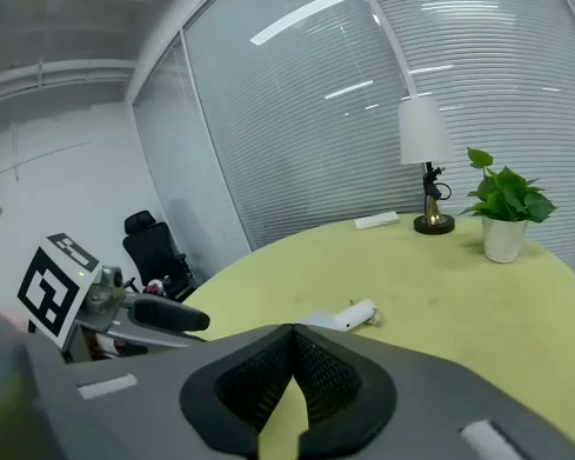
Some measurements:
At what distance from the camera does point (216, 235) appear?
Approximately 4.5 ft.
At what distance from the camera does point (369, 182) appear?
Approximately 2.3 ft.
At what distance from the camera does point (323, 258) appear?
Approximately 1.7 ft.
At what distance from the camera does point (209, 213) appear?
Approximately 4.3 ft.
